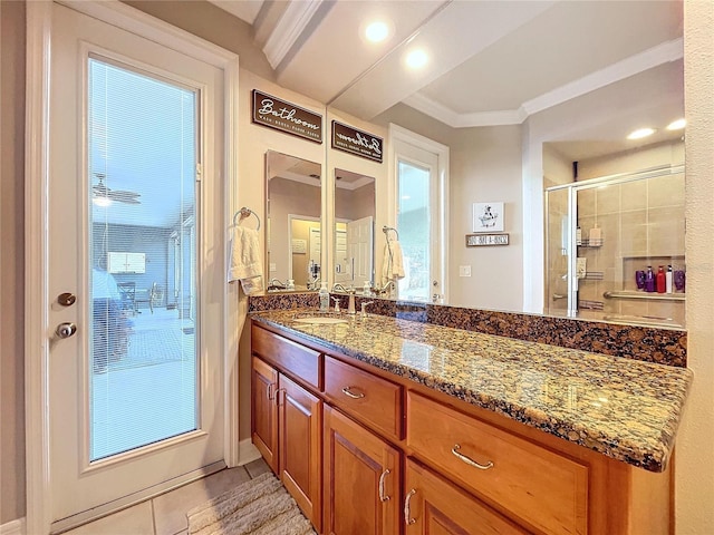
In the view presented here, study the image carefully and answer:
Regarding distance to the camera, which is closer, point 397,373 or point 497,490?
point 497,490

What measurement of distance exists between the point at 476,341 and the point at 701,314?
0.57m

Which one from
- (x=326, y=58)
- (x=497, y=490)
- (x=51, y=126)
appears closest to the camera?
(x=497, y=490)

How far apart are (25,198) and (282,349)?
3.91 feet

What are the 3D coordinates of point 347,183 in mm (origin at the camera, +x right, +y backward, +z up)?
(-63, -2023, 558)

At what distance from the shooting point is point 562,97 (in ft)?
3.39

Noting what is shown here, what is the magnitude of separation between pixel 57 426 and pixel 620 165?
2331 millimetres

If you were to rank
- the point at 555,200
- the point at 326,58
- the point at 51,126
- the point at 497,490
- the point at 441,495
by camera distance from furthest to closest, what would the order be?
the point at 326,58 > the point at 51,126 > the point at 555,200 > the point at 441,495 > the point at 497,490

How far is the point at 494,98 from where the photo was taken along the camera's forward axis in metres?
1.20

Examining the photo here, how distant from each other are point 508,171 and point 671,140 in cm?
44

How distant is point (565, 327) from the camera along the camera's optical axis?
102 centimetres

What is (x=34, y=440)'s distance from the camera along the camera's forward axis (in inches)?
48.2

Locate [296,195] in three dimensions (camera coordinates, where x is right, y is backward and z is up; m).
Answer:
(-0.39, -1.97, 0.46)

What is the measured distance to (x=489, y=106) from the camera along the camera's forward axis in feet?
3.98

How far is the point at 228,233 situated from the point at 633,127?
69.4 inches

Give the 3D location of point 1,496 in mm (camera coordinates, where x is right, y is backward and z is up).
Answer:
(-1387, -1191, -895)

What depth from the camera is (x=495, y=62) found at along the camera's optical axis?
4.07ft

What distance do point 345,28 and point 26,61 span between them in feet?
4.35

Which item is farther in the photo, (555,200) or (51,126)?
(51,126)

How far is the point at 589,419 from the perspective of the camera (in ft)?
1.72

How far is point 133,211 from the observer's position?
1.50 meters

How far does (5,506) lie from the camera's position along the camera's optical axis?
1199mm

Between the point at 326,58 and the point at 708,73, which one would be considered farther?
the point at 326,58
